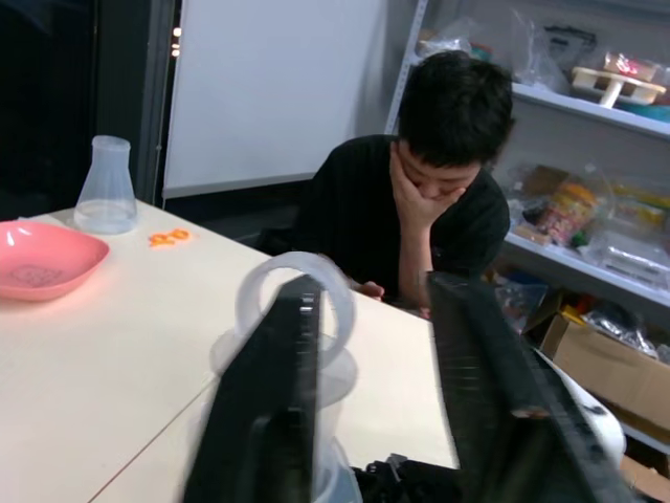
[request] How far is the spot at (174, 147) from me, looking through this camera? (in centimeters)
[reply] 99.7 cm, roughly.
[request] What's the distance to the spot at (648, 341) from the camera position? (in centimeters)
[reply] Somewhere near 138.8 cm.
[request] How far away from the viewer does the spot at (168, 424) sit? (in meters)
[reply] Close to 0.351 m.
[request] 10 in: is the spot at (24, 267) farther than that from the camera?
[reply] yes
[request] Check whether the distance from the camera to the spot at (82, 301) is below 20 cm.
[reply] no
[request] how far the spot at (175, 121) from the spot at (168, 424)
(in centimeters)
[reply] approx 81.0 cm
